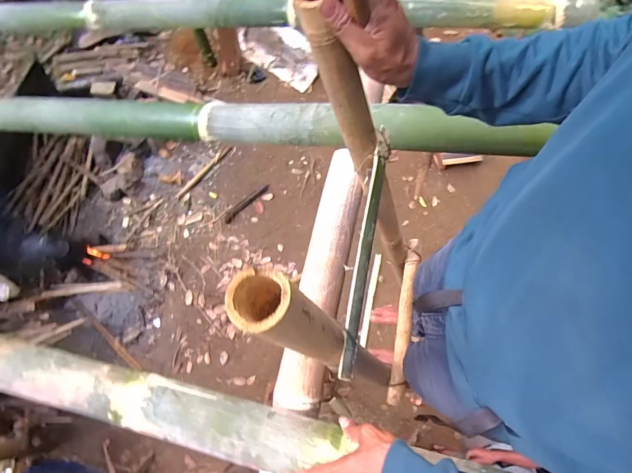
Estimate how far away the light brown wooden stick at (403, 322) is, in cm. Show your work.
Endpoints: (415, 238), (394, 406)
True span ≈ 40.7 cm
Span in the image = √((415 − 394)² + (406 − 238)²) = 169 px
Focal length ≈ 370 px
Depth = focal length × true span ÷ span in the image = 370 × 40.7 ÷ 169 = 89.1 cm
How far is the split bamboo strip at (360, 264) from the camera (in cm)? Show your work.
Endpoints: (380, 149), (345, 380)
True span ≈ 29.9 cm
Span in the image = √((380 − 345)² + (380 − 149)²) = 234 px
Depth = focal length × true span ÷ span in the image = 370 × 29.9 ÷ 234 = 47.3 cm
